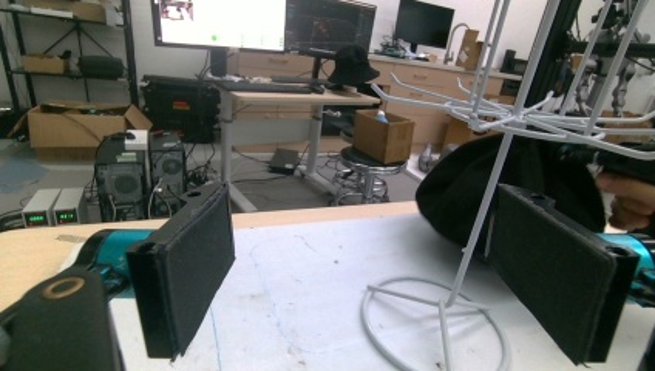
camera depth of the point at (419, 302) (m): 0.33
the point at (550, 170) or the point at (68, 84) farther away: point at (68, 84)
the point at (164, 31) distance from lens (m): 1.42
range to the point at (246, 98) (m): 1.37
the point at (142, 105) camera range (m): 2.56
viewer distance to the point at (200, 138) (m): 2.68
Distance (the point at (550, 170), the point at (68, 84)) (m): 3.16
